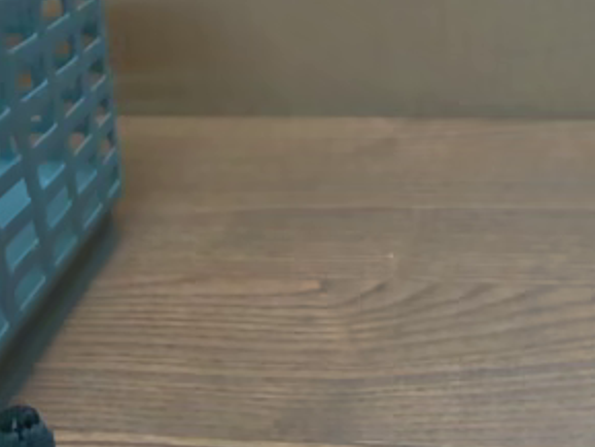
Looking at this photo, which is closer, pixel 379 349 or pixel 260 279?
pixel 379 349

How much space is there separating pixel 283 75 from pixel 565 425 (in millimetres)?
434

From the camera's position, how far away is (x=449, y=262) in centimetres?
41.5

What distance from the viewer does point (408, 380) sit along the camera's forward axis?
0.335 m

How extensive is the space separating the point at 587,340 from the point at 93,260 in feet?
1.016

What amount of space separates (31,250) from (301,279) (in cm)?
15.2

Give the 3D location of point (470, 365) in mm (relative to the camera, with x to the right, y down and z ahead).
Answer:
(90, 73, 338)

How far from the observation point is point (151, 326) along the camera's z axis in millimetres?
395

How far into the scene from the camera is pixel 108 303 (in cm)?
41.7

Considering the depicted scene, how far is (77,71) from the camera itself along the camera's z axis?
0.374 meters

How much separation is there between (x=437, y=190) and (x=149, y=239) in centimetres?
20.8

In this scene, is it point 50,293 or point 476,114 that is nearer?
point 50,293

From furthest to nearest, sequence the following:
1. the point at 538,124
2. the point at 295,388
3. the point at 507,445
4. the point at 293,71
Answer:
the point at 293,71 → the point at 538,124 → the point at 295,388 → the point at 507,445

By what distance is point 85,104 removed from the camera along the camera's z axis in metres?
0.386

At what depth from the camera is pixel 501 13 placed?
1.827 feet

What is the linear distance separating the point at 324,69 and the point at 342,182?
15.4 centimetres

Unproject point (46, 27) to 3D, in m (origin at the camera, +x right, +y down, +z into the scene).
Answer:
(-0.119, -0.095, 0.340)

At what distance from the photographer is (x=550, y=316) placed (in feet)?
1.183

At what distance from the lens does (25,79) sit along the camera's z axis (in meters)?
0.333

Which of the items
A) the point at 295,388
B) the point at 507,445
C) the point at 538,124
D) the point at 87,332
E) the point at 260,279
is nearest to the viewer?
the point at 507,445

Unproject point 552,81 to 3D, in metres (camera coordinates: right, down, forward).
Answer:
(0.231, -0.128, 0.575)

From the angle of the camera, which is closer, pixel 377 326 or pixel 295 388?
pixel 295 388

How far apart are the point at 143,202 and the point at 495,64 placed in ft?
1.060
